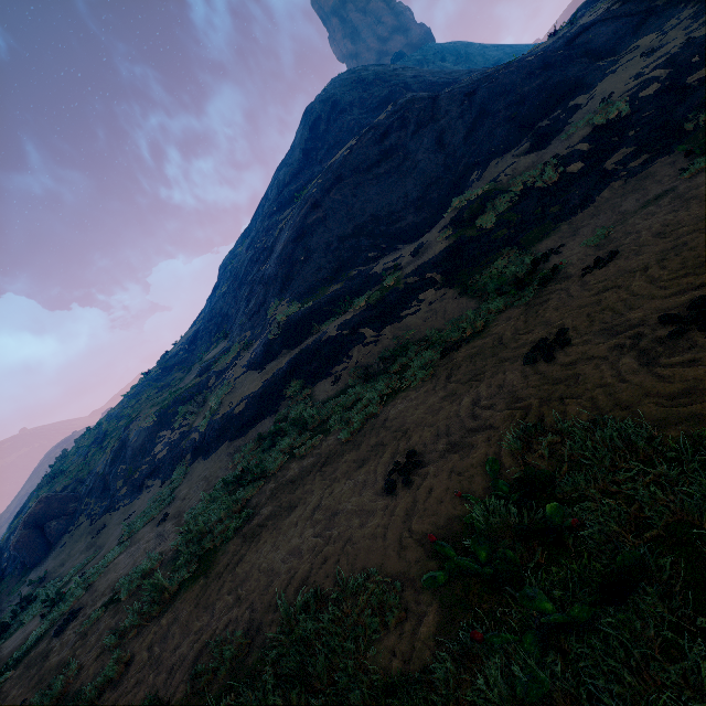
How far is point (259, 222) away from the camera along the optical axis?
3566 cm

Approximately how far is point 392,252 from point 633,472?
1540cm

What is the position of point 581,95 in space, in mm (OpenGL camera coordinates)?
(9007, 10136, -13891)

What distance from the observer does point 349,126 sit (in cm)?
3103

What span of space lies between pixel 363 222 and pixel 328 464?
15.8 m

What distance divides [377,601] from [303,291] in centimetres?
1657

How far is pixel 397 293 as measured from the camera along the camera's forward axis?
1256cm

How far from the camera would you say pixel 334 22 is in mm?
72250

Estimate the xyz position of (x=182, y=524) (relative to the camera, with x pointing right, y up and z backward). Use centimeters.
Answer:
(-452, -454, -935)

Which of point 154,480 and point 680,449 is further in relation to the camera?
point 154,480

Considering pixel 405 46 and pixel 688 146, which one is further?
pixel 405 46

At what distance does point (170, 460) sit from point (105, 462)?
864cm

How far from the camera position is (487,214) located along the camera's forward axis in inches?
484

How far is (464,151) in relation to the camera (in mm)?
17984

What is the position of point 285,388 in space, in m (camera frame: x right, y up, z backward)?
(-2.57, -1.36, -13.38)

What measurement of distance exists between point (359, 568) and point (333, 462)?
290 centimetres

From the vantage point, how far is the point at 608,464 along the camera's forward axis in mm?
2553

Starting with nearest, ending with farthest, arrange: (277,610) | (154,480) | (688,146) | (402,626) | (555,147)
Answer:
(402,626) → (277,610) → (688,146) → (555,147) → (154,480)

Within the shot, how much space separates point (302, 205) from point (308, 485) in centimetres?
2027

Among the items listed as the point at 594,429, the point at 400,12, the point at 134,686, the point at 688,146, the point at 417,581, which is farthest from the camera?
the point at 400,12

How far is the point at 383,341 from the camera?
11.4m

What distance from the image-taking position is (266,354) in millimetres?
17000

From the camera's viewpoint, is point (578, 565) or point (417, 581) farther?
point (417, 581)
